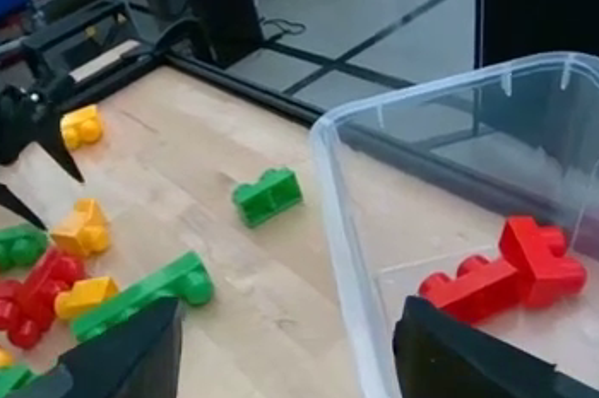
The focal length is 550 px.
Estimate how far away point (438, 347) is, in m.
0.086
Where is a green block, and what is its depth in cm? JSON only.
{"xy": [262, 199], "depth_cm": 54.9}
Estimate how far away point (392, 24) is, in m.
2.749
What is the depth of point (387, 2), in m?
2.983
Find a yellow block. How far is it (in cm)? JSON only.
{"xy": [94, 289], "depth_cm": 50.7}
